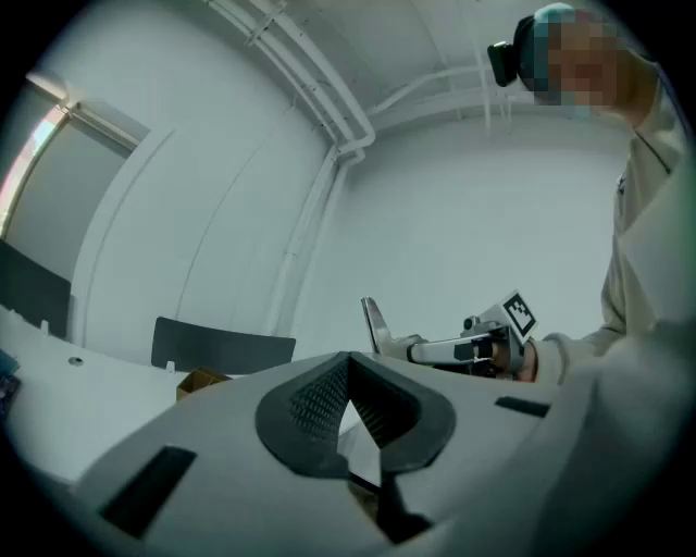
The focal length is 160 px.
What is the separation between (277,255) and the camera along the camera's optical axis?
3.602 ft

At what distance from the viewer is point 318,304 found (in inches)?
55.86

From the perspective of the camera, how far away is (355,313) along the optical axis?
1.23 metres

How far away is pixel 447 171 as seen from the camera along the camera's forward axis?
1.32m

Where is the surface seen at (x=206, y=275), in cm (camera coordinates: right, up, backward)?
(-76.5, 0.1, -71.5)

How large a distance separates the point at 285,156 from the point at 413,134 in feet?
5.97

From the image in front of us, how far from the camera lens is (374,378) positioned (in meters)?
0.07

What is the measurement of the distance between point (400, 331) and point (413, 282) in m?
0.36

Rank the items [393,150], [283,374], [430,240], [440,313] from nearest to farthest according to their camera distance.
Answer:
[283,374]
[440,313]
[430,240]
[393,150]

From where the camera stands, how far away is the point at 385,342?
0.19 metres

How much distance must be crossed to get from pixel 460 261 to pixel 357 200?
1.18m

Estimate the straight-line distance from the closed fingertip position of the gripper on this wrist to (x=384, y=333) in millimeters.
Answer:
94

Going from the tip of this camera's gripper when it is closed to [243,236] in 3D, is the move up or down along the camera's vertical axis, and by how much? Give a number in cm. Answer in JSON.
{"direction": "up", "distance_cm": 29.3}

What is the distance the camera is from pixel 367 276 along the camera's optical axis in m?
1.30

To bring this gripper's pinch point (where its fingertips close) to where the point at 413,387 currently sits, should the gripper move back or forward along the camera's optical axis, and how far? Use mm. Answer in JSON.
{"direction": "back", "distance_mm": 53}

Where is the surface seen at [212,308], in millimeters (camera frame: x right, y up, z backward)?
(-753, -179, -744)

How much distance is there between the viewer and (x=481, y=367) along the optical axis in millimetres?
168

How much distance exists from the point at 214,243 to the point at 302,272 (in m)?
0.64

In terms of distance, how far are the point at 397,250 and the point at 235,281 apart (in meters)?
1.16

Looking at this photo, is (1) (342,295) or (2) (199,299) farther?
(1) (342,295)

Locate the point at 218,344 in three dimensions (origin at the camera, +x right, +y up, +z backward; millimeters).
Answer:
(-664, -347, -666)

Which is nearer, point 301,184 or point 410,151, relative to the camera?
point 301,184

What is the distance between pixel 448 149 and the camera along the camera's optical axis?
140.5cm

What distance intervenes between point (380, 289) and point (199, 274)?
3.780 ft

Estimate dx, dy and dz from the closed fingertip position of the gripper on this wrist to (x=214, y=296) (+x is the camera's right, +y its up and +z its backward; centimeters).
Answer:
(-75.1, -6.0, -64.6)

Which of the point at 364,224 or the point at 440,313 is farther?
the point at 364,224

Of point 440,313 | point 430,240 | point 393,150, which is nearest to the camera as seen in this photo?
point 440,313
